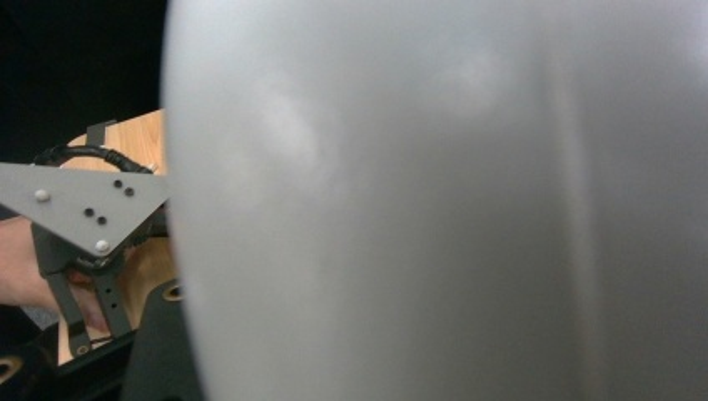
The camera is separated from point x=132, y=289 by 30.1 cm.
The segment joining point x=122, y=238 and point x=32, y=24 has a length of 99.8 cm.
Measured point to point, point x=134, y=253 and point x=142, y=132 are 18.3 cm apart.
